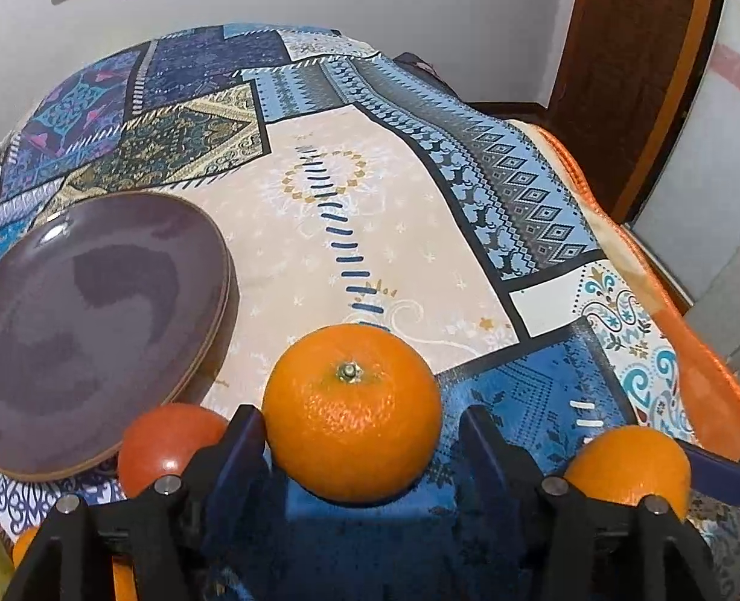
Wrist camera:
**Question:** In terms of distance to the camera, which is greater: point 581,123 or point 111,280? Answer in a sentence.
**Answer:** That would be point 581,123.

**Question:** Give me the depth of point 220,468. (in centimetres) Answer in a sentence.
**Answer:** I'd say 7.9 cm.

**Question:** Do you think point 363,165 or point 49,383 is closer to the camera? Answer in a sentence.
**Answer:** Point 49,383 is closer.

**Question:** Depth to point 453,14, please. (in centimetres) Tell me briefly.
**Answer:** Depth: 126.2 cm.

